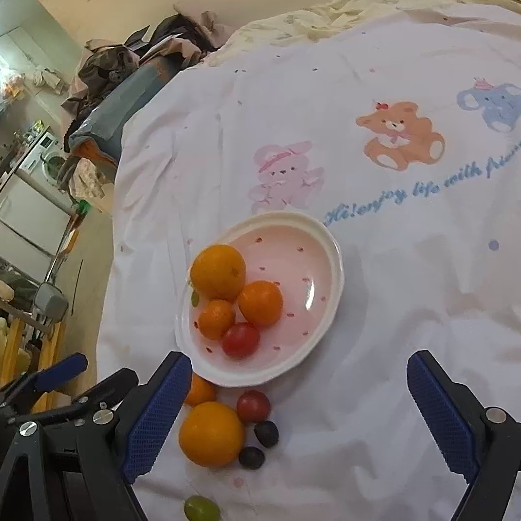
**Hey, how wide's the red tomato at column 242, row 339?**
33 mm

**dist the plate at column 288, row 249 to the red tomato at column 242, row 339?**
115 mm

